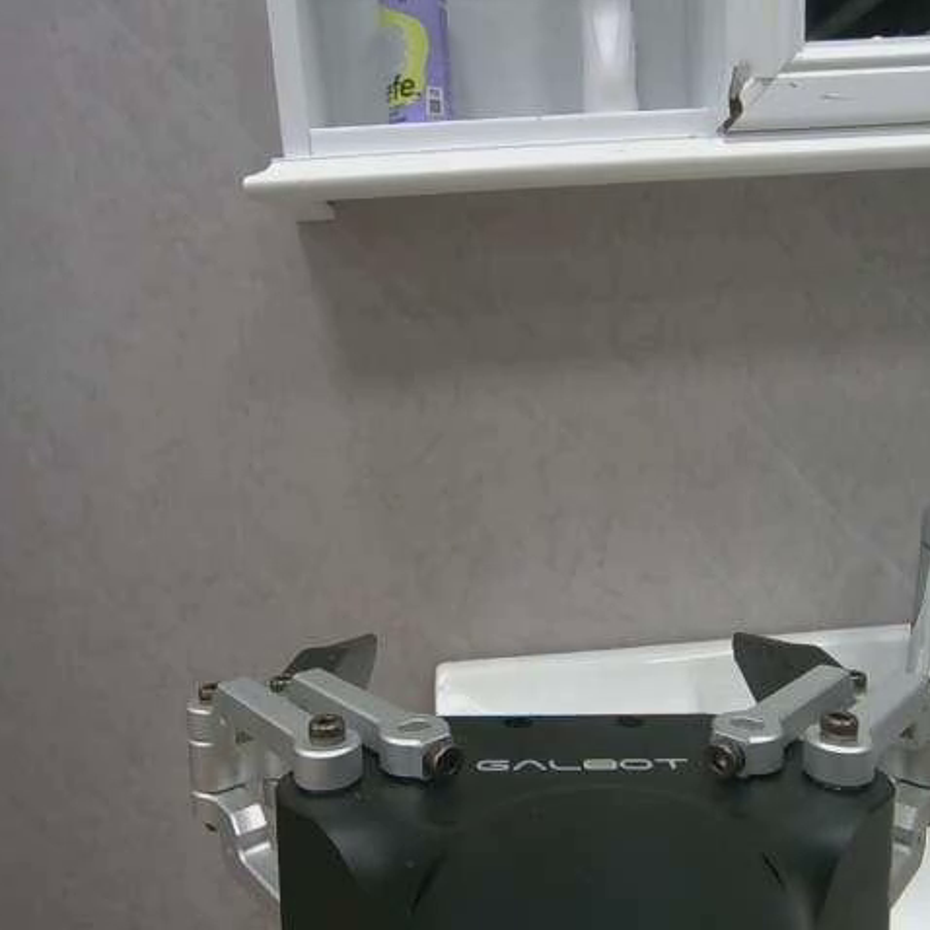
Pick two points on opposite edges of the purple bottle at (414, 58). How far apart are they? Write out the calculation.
Physical size ≈ 3.5 cm
Opposite edges: (391, 59), (446, 57)
Size in the image = sqrt((446 - 391)^2 + (59 - 57)^2) = 55 px
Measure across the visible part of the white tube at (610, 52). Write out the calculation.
Physical size ≈ 3.3 cm
Opposite edges: (582, 54), (633, 52)
Size in the image = sqrt((633 - 582)^2 + (54 - 52)^2) = 51 px
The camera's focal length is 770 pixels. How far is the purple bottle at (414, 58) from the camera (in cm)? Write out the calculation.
Distance from the camera = focal length * physical size / size in the image = 770 * 3.5 / 55 = 49.0 cm
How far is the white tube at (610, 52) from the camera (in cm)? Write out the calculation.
Distance from the camera = focal length * physical size / size in the image = 770 * 3.3 / 51 = 49.8 cm
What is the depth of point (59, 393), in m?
0.598
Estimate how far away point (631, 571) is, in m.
0.645
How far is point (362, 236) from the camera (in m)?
0.581
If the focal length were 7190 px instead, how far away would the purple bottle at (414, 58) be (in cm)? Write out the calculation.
Distance from the camera = focal length * physical size / size in the image = 7190 * 3.5 / 55 = 457.5 cm
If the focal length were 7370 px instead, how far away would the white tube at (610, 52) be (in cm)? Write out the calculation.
Distance from the camera = focal length * physical size / size in the image = 7370 * 3.3 / 51 = 476.9 cm
